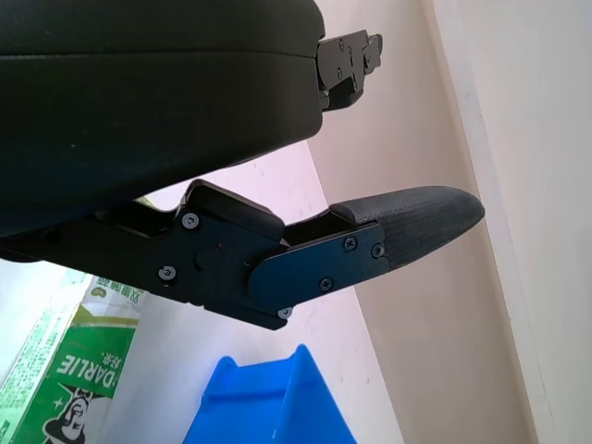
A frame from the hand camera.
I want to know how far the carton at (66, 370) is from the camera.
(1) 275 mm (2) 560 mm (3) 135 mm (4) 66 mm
(3) 135 mm
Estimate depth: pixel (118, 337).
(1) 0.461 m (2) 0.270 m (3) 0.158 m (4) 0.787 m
(3) 0.158 m
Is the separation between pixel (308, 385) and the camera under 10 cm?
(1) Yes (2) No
(2) No
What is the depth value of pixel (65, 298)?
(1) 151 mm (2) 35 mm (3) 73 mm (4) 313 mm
(1) 151 mm
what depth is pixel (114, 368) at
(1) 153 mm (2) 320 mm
(1) 153 mm
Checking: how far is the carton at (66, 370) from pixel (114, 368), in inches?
0.8 in
